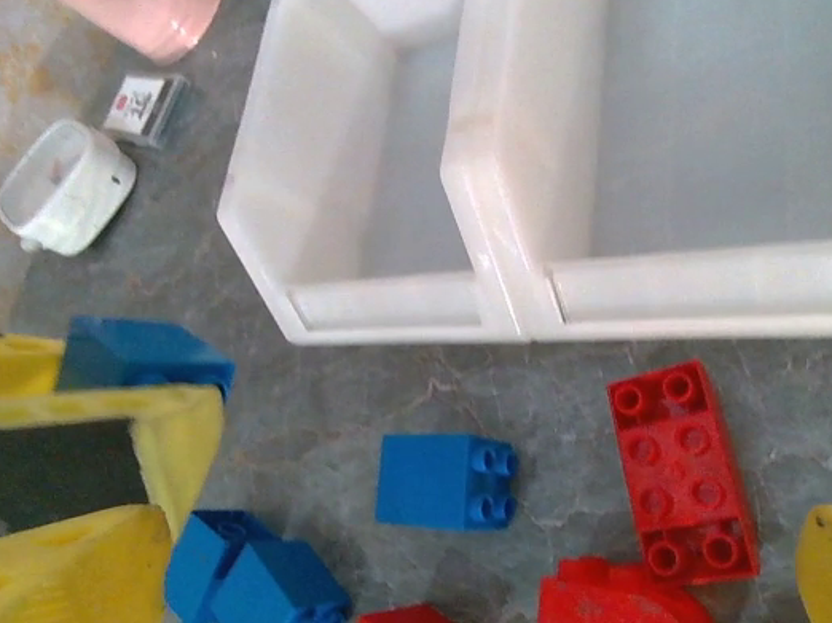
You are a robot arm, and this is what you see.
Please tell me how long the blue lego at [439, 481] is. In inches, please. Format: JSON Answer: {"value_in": 1.9}
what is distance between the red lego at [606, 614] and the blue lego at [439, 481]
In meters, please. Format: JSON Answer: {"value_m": 0.070}
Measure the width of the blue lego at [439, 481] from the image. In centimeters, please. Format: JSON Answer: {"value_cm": 3.1}
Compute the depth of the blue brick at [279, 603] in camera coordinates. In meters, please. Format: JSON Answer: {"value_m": 0.235}
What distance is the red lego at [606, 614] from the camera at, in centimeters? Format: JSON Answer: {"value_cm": 17.5}
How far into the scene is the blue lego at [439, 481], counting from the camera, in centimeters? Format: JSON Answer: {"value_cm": 21.6}
